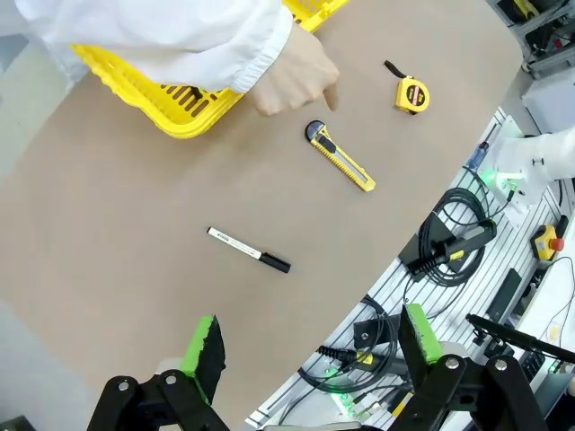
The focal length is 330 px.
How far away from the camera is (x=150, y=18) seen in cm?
22.3

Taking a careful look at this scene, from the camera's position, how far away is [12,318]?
424mm

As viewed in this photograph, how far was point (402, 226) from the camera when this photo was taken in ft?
1.85

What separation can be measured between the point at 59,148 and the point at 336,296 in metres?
0.55

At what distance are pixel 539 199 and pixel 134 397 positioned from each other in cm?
102.5

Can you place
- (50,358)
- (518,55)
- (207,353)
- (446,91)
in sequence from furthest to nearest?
(518,55)
(446,91)
(50,358)
(207,353)

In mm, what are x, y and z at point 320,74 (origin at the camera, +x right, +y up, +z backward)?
(37, 155, -324)

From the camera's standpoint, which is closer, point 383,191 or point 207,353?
point 207,353

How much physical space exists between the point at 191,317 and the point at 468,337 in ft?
2.28

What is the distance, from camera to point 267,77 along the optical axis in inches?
12.13

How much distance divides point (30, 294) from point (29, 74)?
1.368 feet

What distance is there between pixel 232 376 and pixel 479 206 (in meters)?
0.72

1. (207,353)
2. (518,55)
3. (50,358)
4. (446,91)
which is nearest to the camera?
(207,353)

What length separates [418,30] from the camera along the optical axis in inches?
24.67

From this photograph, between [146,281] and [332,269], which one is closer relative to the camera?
[146,281]

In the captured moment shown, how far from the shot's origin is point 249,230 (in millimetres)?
516

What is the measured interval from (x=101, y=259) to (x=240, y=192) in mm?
255

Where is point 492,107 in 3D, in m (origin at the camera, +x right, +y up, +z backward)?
(0.500, 0.269, -0.643)

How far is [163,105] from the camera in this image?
48.4 cm

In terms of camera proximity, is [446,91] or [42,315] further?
[446,91]

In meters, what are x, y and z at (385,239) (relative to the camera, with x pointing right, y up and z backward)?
(0.176, -0.036, -0.556)

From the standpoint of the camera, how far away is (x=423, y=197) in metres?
0.58

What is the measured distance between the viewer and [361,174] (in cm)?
55.4
